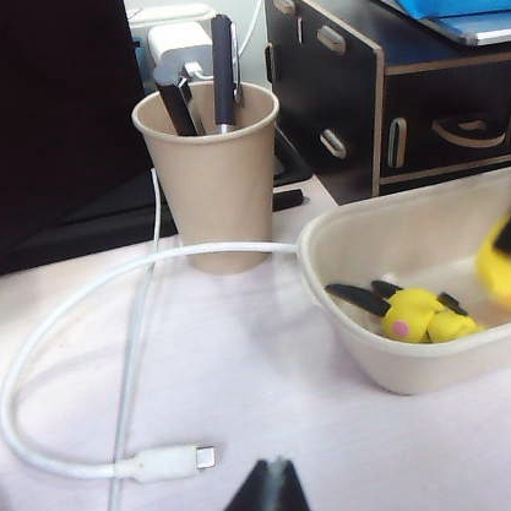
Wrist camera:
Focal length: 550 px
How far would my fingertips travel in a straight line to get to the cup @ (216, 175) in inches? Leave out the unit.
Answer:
8.2
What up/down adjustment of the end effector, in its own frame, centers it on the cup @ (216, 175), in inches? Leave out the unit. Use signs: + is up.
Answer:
-0.8
